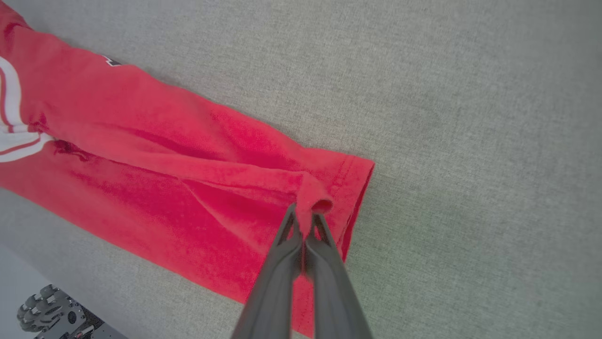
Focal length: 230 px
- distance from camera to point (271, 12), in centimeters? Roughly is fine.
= 20
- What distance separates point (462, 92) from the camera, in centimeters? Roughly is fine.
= 17
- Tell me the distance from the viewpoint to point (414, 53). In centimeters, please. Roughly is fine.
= 18
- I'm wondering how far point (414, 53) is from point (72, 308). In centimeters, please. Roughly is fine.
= 71
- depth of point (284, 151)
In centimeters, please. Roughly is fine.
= 16
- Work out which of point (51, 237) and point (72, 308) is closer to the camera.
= point (51, 237)
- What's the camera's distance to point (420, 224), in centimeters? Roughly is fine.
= 16
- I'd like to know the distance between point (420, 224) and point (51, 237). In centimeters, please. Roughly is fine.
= 34
